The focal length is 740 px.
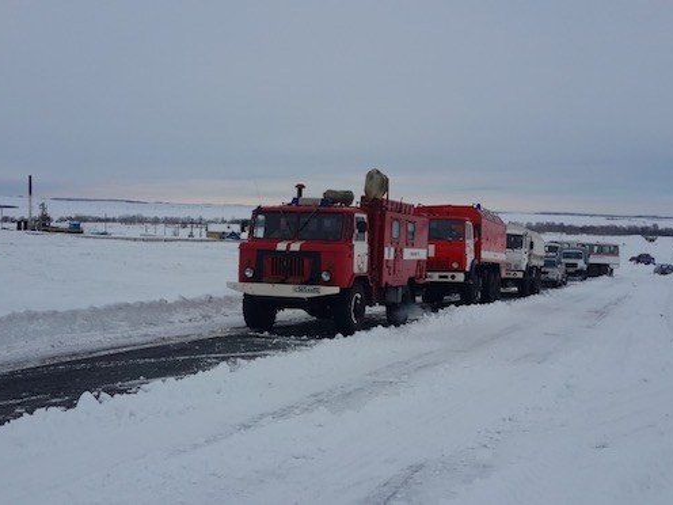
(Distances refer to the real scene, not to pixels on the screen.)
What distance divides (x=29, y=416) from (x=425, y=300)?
60.2 feet

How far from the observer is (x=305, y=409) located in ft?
25.8

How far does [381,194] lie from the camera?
16.8 metres

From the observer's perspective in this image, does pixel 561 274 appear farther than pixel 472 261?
Yes

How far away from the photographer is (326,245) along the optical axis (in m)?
14.6

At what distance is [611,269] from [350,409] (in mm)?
52297

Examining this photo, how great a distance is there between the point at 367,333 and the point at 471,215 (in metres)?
10.7

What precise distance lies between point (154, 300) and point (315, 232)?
4.89 meters

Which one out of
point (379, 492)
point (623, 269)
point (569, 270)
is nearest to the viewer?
point (379, 492)

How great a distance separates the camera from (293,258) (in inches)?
577

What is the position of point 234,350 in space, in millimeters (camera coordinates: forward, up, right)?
(12398, -1643, -1710)

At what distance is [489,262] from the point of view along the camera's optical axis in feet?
81.8

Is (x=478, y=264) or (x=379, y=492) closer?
(x=379, y=492)

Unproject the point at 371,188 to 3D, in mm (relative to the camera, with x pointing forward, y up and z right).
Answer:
(16497, 1429, 767)

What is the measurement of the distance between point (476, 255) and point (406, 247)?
6.22 metres

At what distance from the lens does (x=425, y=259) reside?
20.0 m

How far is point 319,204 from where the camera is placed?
50.5 ft

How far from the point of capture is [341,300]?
1462 cm

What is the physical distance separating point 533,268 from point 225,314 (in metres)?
17.1

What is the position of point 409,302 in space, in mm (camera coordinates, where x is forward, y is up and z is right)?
(18059, -1200, 1760)

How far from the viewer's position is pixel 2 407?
7.86 meters

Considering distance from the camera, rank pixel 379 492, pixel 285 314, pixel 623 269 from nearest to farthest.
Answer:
pixel 379 492 → pixel 285 314 → pixel 623 269
